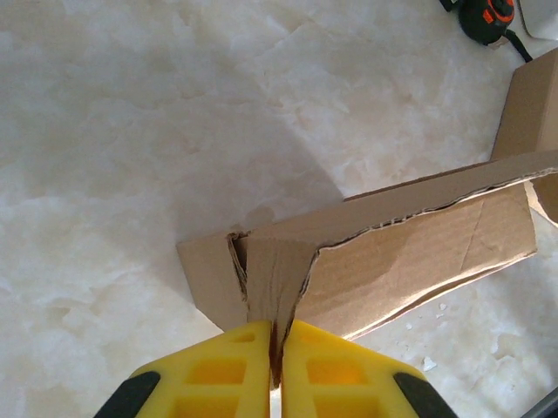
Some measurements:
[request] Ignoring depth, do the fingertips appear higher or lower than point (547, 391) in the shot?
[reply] Higher
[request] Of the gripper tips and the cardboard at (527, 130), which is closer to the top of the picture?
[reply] The cardboard at (527, 130)
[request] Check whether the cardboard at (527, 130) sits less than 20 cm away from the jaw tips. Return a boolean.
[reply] False
